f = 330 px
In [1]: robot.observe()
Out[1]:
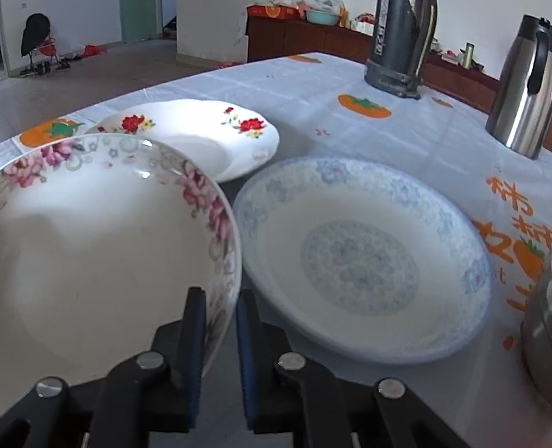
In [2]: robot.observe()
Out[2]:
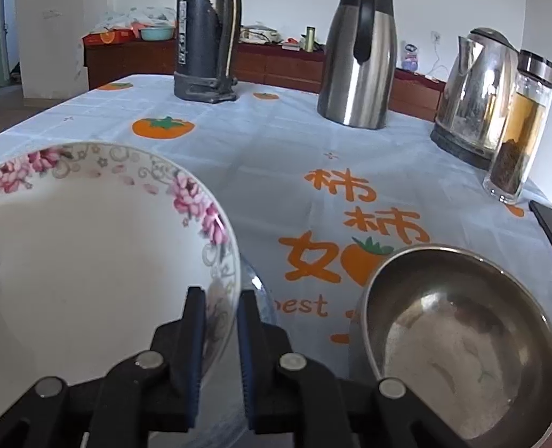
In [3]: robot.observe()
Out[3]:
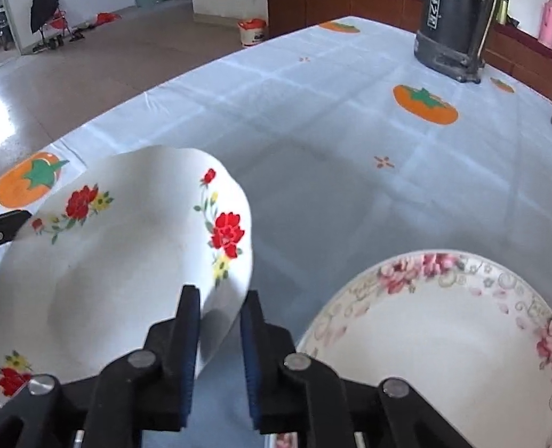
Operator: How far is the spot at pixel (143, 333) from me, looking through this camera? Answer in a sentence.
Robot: It's 14.2 cm away.
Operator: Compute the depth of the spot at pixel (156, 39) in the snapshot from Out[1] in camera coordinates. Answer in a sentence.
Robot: It's roughly 522.8 cm from the lens.
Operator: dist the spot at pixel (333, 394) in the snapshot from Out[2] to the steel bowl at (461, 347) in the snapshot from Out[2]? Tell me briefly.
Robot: Around 13.7 cm, point to point.
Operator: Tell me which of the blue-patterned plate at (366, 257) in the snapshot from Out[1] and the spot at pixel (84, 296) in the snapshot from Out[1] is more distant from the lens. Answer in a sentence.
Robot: It would be the blue-patterned plate at (366, 257) in the snapshot from Out[1].
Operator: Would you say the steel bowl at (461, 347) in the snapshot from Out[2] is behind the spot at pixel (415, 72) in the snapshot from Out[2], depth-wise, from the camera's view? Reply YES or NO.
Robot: NO.
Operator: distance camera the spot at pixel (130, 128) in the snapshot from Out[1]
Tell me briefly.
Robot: Looks like 29.7 cm.
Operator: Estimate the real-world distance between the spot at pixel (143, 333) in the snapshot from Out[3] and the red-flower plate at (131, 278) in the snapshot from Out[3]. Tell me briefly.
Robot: 3.2 cm
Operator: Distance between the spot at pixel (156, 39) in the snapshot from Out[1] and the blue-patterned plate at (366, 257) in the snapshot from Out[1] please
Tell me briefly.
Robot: ~655.3 cm
